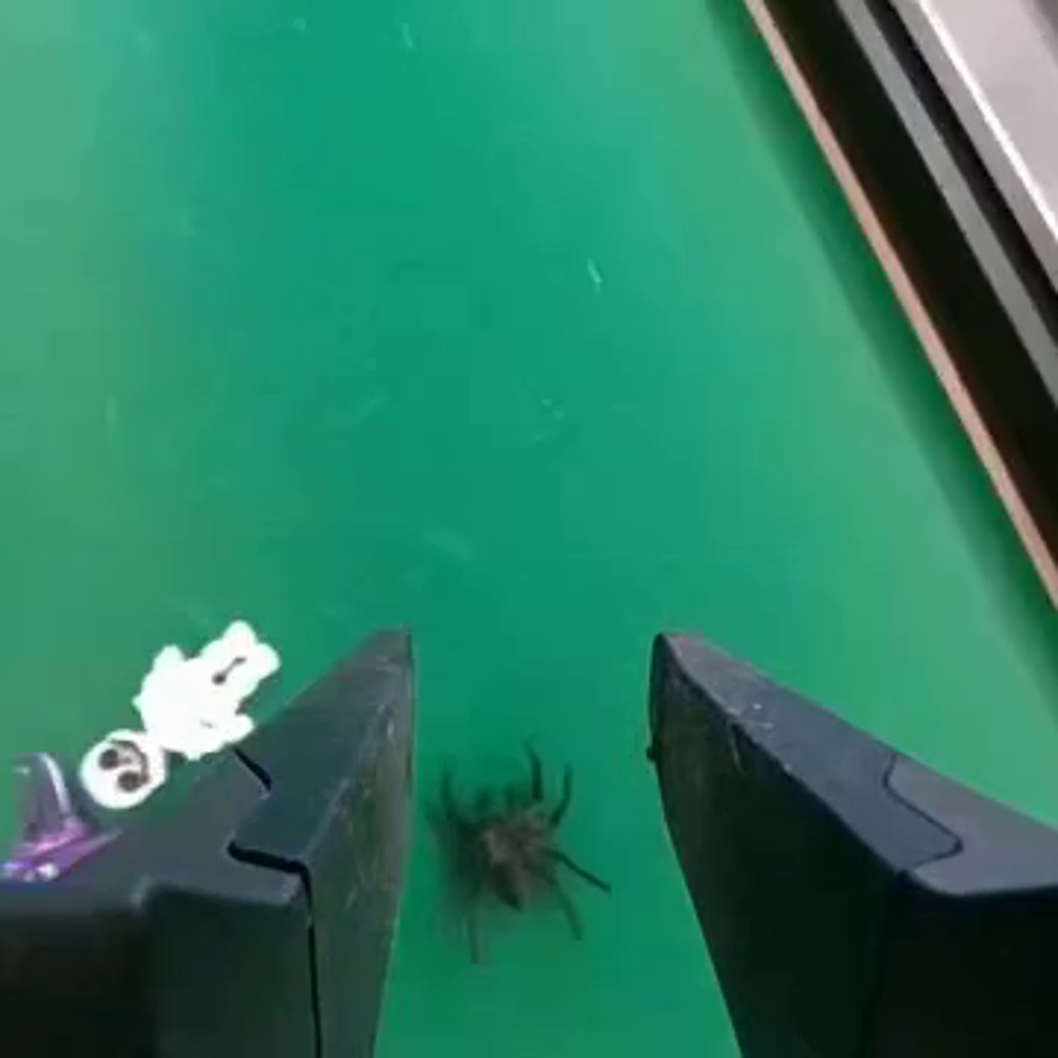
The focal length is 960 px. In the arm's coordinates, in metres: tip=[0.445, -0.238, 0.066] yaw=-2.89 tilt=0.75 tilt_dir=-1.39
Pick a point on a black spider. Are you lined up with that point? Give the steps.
Black spider: at (515, 839)
Going straight down, the gripper lands at: (498, 765)
Error right in the picture ~ 0.003 m
Error up in the picture ~ -0.012 m
Picture right, in the arm's axes = (cos(yaw), sin(yaw)) = (cos(-2.89), sin(-2.89)) = (-0.969, -0.249)
Picture up, in the arm's axes = (-sin(yaw), cos(yaw)) = (0.249, -0.969)
Move = error right * picture right + error up * picture up = 0.003 * (-0.969, -0.249) + (-0.012) * (0.249, -0.969) = (-0.006, 0.011) m
New position = tip + move = (0.445, -0.238) + (-0.006, 0.011) = (0.439, -0.227) m
Distance to move = sqrt((-0.006)**2 + 0.011**2) = 0.013 m
Lined up (within 0.02 m)? 0.013 < 0.02, so yes
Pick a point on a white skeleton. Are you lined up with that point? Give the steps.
White skeleton: at (204, 697)
Going straight down, the gripper lands at: (498, 765)
Error right in the picture ~ -0.051 m
Error up in the picture ~ 0.010 m
Picture right, in the arm's axes = (cos(yaw), sin(yaw)) = (cos(-2.89), sin(-2.89)) = (-0.969, -0.249)
Picture up, in the arm's axes = (-sin(yaw), cos(yaw)) = (0.249, -0.969)
Move = error right * picture right + error up * picture up = -0.051 * (-0.969, -0.249) + 0.010 * (0.249, -0.969) = (0.052, 0.003) m
New position = tip + move = (0.445, -0.238) + (0.052, 0.003) = (0.497, -0.235) m
Distance to move = sqrt(0.052**2 + 0.003**2) = 0.052 m
Lined up (within 0.02 m)? 0.052 >= 0.02, so no
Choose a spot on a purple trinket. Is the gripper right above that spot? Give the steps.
Purple trinket: at (48, 841)
Going straight down, the gripper lands at: (498, 765)
Error right in the picture ~ -0.075 m
Error up in the picture ~ -0.014 m
Picture right, in the arm's axes = (cos(yaw), sin(yaw)) = (cos(-2.89), sin(-2.89)) = (-0.969, -0.249)
Picture up, in the arm's axes = (-sin(yaw), cos(yaw)) = (0.249, -0.969)
Move = error right * picture right + error up * picture up = -0.075 * (-0.969, -0.249) + (-0.014) * (0.249, -0.969) = (0.069, 0.032) m
New position = tip + move = (0.445, -0.238) + (0.069, 0.032) = (0.514, -0.206) m
Distance to move = sqrt(0.069**2 + 0.032**2) = 0.076 m
Lined up (within 0.02 m)? 0.076 >= 0.02, so no
